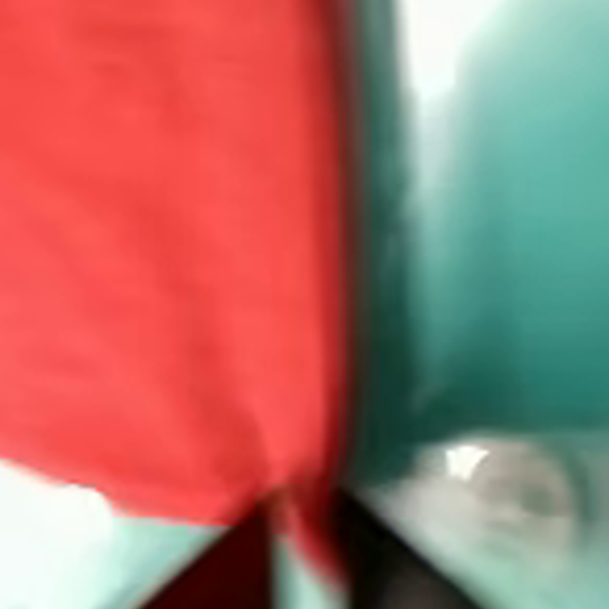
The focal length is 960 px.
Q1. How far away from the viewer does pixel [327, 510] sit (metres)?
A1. 0.152 metres

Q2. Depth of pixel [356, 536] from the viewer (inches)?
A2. 5.5 inches

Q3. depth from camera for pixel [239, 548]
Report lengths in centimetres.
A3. 13.4 centimetres

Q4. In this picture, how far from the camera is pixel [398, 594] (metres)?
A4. 0.119 metres

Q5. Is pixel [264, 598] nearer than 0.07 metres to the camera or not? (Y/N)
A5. N

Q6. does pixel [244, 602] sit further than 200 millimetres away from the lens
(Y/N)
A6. N

